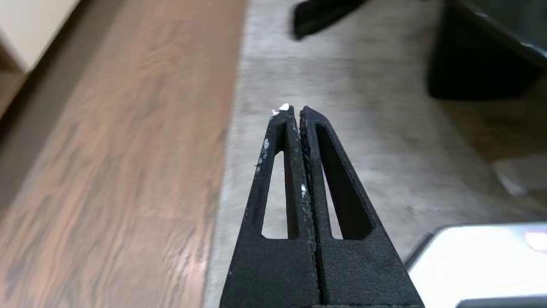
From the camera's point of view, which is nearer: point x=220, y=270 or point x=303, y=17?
point x=220, y=270
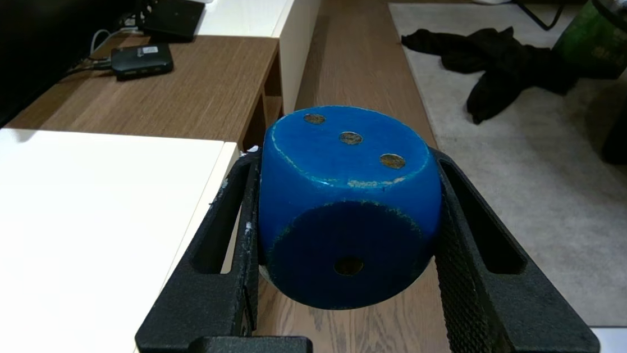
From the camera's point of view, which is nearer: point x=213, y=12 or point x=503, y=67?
point x=213, y=12
